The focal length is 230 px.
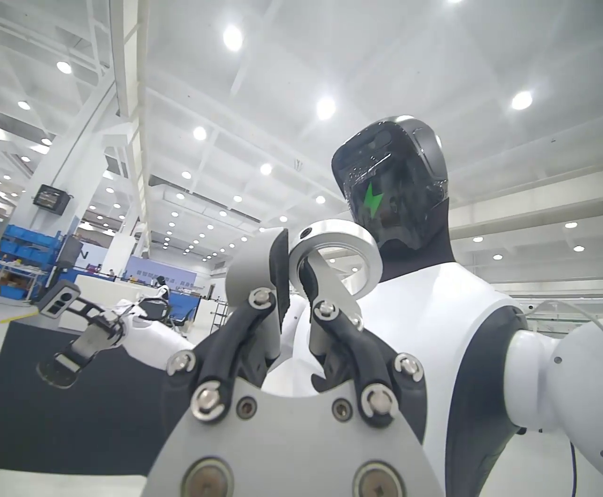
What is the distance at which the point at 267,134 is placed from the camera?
5.074 metres

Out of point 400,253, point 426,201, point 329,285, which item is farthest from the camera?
point 400,253

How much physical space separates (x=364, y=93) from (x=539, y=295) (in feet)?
23.212

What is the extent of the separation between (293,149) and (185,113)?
258.6 cm

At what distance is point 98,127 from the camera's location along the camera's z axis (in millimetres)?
4384

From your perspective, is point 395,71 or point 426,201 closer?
point 426,201

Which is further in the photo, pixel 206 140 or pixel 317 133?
pixel 206 140

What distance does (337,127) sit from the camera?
4.648 m

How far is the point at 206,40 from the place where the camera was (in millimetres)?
3764

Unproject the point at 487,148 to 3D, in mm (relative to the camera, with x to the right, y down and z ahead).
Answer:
(3884, -2081, 4258)

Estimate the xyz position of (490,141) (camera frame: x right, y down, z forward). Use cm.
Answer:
(384.7, -215.2, 413.9)

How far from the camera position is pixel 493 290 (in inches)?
10.16

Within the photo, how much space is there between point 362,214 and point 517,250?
7870 millimetres

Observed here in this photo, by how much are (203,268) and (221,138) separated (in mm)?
4369

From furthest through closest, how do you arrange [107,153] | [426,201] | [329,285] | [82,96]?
[107,153], [82,96], [426,201], [329,285]

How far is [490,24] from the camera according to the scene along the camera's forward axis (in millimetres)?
2745

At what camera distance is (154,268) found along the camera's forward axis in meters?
7.036

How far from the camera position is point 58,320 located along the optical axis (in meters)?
0.934

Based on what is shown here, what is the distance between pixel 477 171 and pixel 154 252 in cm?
938.0

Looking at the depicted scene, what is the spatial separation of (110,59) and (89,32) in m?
0.515

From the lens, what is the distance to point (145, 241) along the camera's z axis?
293.51 inches

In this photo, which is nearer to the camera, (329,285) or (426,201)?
(329,285)

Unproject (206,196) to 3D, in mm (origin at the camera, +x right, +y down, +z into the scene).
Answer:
(-2850, -1820, 7287)
